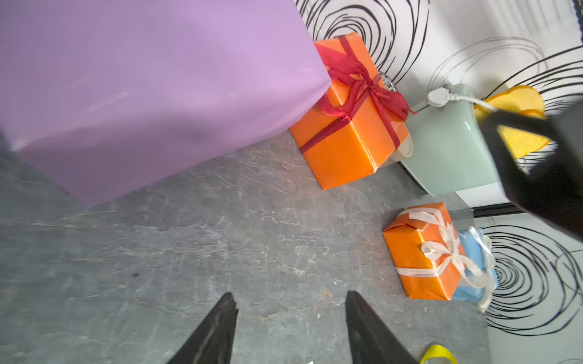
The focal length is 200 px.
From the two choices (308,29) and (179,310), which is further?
(308,29)

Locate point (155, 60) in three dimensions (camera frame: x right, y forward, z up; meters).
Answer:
(-0.082, 0.125, 0.071)

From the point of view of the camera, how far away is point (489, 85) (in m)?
0.453

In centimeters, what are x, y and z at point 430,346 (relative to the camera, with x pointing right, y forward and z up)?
(29.3, 42.3, -31.6)

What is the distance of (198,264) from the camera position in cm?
22.8

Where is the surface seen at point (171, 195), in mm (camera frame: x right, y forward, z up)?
(-133, 229, -12)

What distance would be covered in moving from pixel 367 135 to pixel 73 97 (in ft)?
0.901

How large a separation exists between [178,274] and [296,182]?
0.195 metres

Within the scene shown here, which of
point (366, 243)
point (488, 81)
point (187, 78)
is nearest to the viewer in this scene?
point (187, 78)

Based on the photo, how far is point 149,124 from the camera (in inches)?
4.80

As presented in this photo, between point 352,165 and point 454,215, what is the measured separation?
58.5 centimetres

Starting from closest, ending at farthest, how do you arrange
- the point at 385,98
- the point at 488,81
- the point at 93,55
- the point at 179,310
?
the point at 93,55 < the point at 179,310 < the point at 385,98 < the point at 488,81

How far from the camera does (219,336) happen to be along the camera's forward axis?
7.3 cm

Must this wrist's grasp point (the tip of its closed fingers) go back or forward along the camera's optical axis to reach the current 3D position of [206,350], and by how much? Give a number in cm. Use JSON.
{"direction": "back", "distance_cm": 3.2}

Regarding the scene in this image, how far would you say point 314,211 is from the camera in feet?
1.105

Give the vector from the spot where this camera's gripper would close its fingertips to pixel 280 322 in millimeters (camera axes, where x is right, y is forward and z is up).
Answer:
(-11, 169, -117)

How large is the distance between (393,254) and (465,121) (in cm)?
27.6

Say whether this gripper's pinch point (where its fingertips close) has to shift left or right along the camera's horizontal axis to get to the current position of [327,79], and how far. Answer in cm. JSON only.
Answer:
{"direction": "right", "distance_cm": 4.0}

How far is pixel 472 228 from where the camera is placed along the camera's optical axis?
1.588ft

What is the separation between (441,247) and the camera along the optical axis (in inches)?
14.62

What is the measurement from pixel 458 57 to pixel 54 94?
614 millimetres

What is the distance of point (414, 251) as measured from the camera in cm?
37.2

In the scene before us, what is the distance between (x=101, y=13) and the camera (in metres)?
0.114

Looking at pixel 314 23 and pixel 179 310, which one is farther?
pixel 314 23

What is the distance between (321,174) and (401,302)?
29.8cm

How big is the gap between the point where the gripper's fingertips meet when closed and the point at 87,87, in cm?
14.2
